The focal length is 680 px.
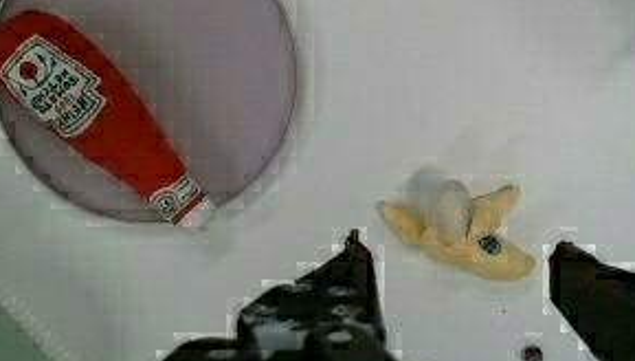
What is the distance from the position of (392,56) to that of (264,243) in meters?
0.19

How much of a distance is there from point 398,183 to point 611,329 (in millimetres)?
410

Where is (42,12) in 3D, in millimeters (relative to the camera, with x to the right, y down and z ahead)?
(-203, -124, 502)

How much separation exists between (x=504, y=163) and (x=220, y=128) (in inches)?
9.17

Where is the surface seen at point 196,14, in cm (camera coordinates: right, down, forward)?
(-9.7, -13.3, 54.0)

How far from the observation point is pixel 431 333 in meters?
0.56

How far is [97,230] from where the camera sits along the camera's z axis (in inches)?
21.86

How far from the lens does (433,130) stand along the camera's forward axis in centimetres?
55.7

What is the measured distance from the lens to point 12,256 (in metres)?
0.55

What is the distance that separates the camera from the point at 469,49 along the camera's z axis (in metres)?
0.56

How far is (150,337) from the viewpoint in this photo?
556mm

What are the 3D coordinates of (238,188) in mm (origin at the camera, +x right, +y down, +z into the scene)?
(-63, 6, 542)

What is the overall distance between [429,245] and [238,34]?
22.8 cm

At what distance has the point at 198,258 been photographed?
0.56 m

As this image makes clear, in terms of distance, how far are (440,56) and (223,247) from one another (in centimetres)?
23.8

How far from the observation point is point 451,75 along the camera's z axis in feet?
1.83

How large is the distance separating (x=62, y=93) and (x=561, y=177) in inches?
15.52

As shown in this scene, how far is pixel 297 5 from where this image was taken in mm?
555
